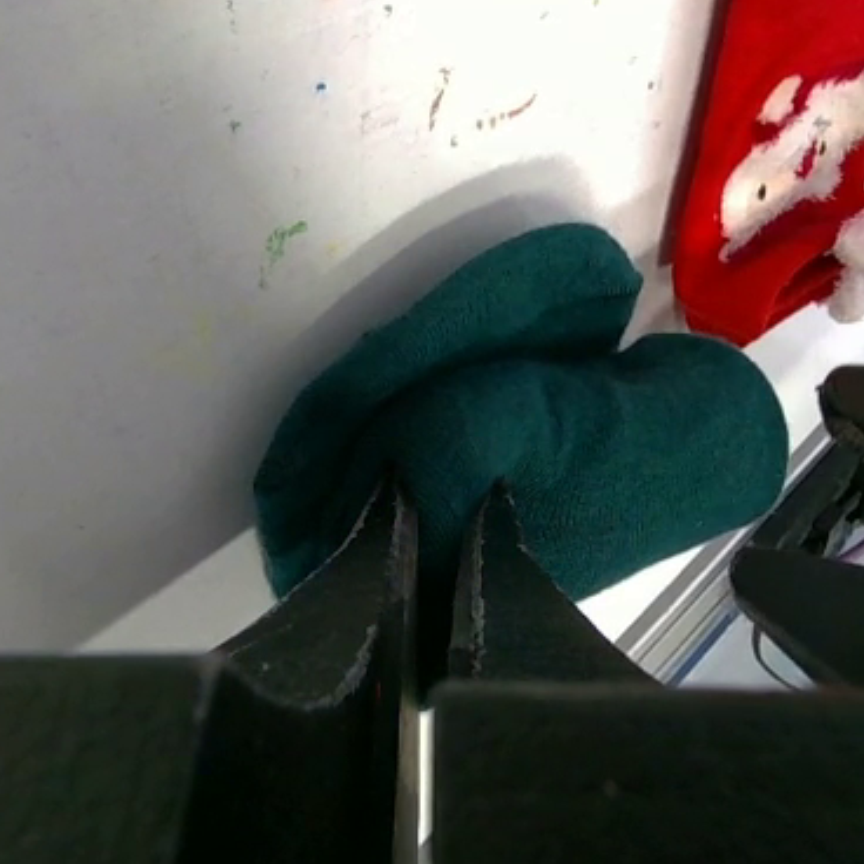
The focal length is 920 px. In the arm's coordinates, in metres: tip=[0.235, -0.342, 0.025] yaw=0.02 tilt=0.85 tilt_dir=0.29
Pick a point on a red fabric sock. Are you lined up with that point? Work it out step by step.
Red fabric sock: pixel (787, 228)
Spot straight below the gripper: (373, 440)
Offset right in the image ≈ 0.119 m
Offset up in the image ≈ -0.001 m
Image right, in the arm's axes = (cos(yaw), sin(yaw)) = (cos(0.02), sin(0.02)) = (1.000, 0.020)
Image up, in the arm's axes = (-sin(yaw), cos(yaw)) = (-0.020, 1.000)
Move = offset right × image right + offset up × image up = 0.119 × (1.000, 0.020) + (-0.001) × (-0.020, 1.000) = (0.119, 0.001) m
Goal = tip + move = (0.235, -0.342) + (0.119, 0.001) = (0.354, -0.341) m
Distance to move = √(0.119² + 0.001²) = 0.119 m
Lined up (within 0.02 m)? 0.119 ≥ 0.02, so no
